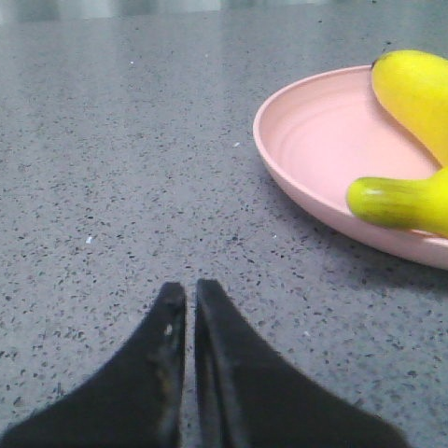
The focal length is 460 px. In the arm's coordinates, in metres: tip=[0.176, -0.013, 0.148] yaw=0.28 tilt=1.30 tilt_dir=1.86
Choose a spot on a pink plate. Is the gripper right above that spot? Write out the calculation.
Pink plate: at (309, 159)
Going straight down, the gripper lands at: (185, 426)
Gap right in the picture ~ 0.071 m
Gap up in the picture ~ 0.156 m
Picture right, in the arm's axes = (cos(yaw), sin(yaw)) = (cos(0.28), sin(0.28)) = (0.961, 0.276)
Picture up, in the arm's axes = (-sin(yaw), cos(yaw)) = (-0.276, 0.961)
Move = gap right * picture right + gap up * picture up = 0.071 * (0.961, 0.276) + 0.156 * (-0.276, 0.961) = (0.025, 0.170) m
Target = tip + move = (0.176, -0.013) + (0.025, 0.170) = (0.201, 0.157) m
Distance to move = sqrt(0.025**2 + 0.170**2) = 0.172 m
Lined up (within 0.02 m)? 0.172 >= 0.02, so no
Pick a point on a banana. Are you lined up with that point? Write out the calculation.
Banana: at (435, 149)
Going straight down, the gripper lands at: (185, 426)
Gap right in the picture ~ 0.129 m
Gap up in the picture ~ 0.137 m
Picture right, in the arm's axes = (cos(yaw), sin(yaw)) = (cos(0.28), sin(0.28)) = (0.961, 0.276)
Picture up, in the arm's axes = (-sin(yaw), cos(yaw)) = (-0.276, 0.961)
Move = gap right * picture right + gap up * picture up = 0.129 * (0.961, 0.276) + 0.137 * (-0.276, 0.961) = (0.086, 0.167) m
Target = tip + move = (0.176, -0.013) + (0.086, 0.167) = (0.262, 0.154) m
Distance to move = sqrt(0.086**2 + 0.167**2) = 0.188 m
Lined up (within 0.02 m)? 0.188 >= 0.02, so no
